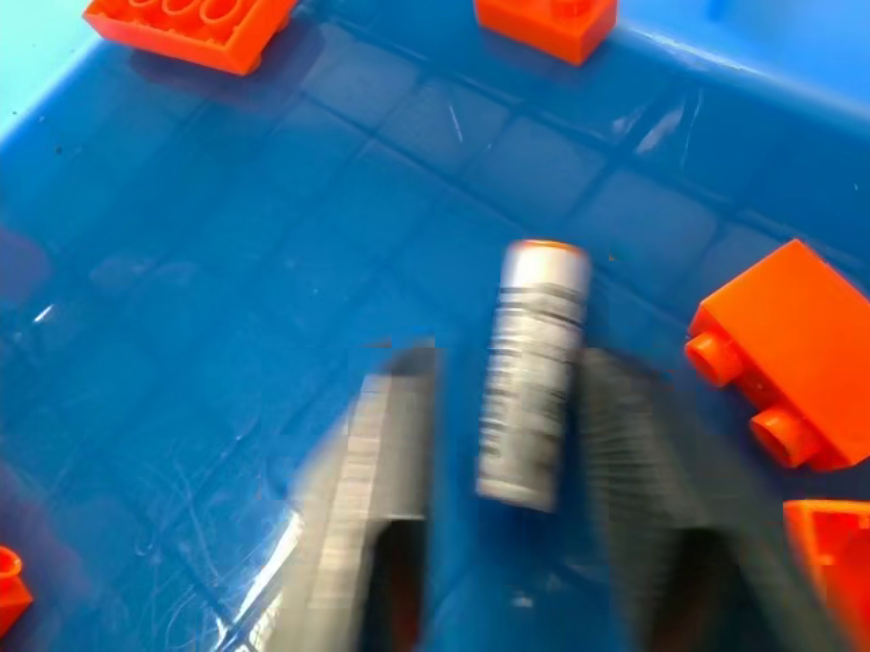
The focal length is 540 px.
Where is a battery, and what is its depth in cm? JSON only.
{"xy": [536, 342], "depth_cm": 10.0}
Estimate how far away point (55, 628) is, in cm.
11.4
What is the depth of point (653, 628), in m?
0.066
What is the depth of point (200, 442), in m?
0.121
